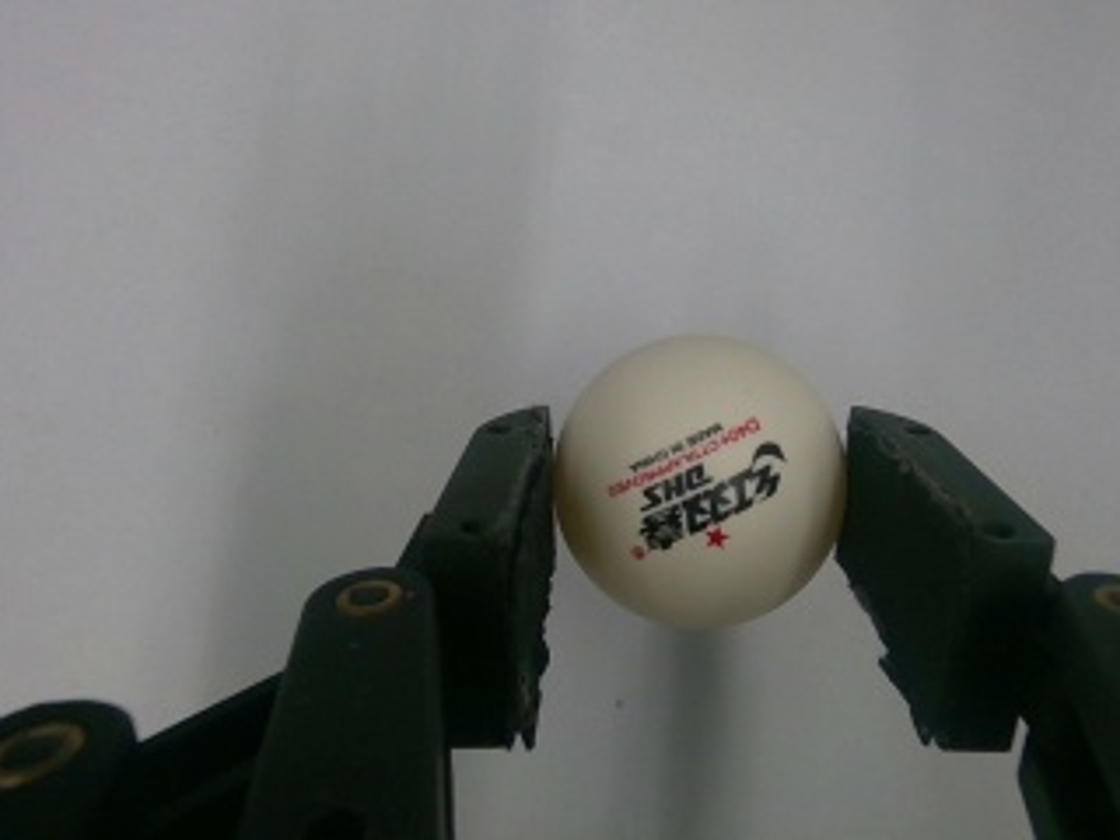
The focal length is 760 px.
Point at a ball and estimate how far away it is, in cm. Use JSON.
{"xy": [698, 481], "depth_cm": 7.7}
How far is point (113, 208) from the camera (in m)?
0.17
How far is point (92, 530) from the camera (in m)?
0.17
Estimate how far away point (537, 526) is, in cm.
8.3
